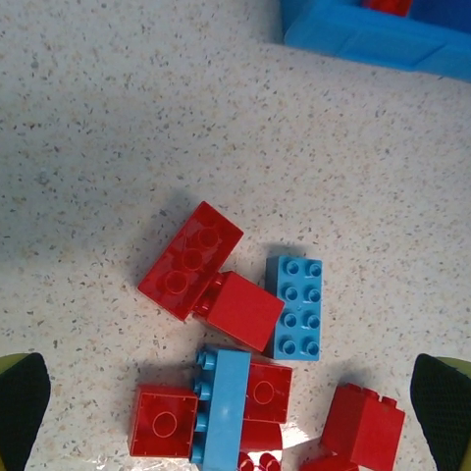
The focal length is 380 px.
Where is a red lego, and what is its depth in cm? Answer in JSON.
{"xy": [363, 426], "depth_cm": 22.7}
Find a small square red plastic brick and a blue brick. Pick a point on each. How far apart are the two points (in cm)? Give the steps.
Small square red plastic brick: pixel (269, 380), depth ≈ 22.1 cm
Blue brick: pixel (293, 279), depth ≈ 24.1 cm
Difference across the image ≈ 5.9 cm
Depth difference = 24.1 - 22.1 = 2.0 cm
Total distance = sqrt(difference across the image^2 + depth difference^2) = sqrt(5.9^2 + 2.0^2) = 6.2 cm
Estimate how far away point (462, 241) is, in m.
0.32
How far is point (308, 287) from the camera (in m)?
0.24
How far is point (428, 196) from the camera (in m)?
0.31
